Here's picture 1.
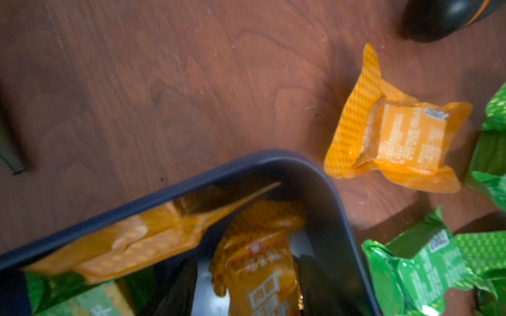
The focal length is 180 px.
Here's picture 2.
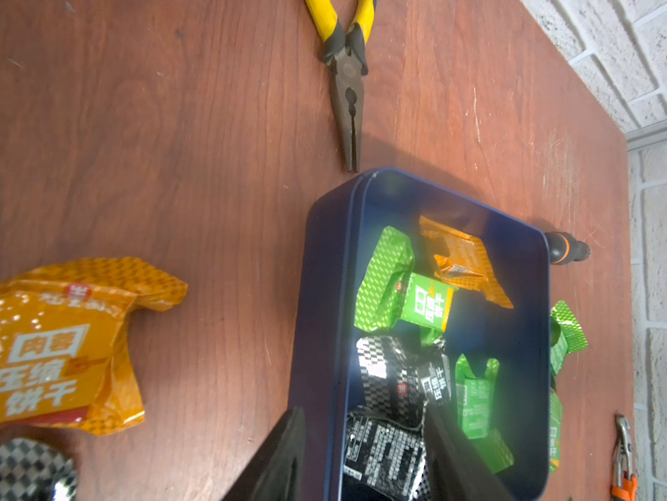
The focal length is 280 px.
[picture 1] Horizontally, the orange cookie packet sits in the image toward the right.
